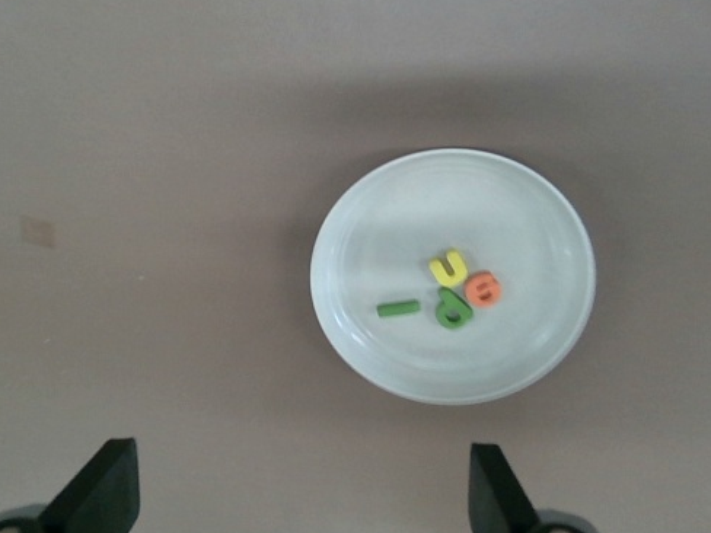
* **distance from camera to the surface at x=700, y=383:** 43.3 centimeters
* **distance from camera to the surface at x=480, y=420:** 47.3 centimeters
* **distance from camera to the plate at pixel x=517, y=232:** 40.2 centimeters
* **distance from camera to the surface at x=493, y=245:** 40.9 centimeters
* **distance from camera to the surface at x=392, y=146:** 39.3 centimeters
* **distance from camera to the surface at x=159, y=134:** 41.2 centimeters
